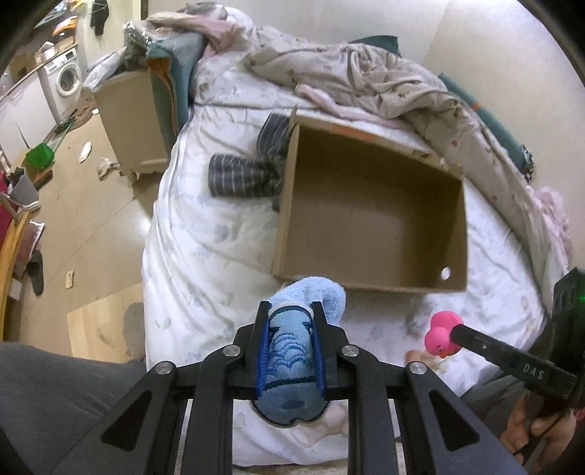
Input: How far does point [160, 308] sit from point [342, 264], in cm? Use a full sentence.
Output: A string stretched from point [342, 264] to point [160, 308] would measure 26.7 cm.
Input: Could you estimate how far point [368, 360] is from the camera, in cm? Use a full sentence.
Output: From the viewpoint of this photo, point [368, 360] is 7.2 cm away.
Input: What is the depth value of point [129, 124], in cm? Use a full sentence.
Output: Looking through the camera, point [129, 124] is about 58.8 cm away.
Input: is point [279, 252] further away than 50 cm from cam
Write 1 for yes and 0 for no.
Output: 0
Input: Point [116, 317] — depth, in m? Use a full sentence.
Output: Looking through the camera, point [116, 317] is about 0.493 m away.
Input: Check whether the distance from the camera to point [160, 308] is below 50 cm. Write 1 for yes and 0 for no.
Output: 1
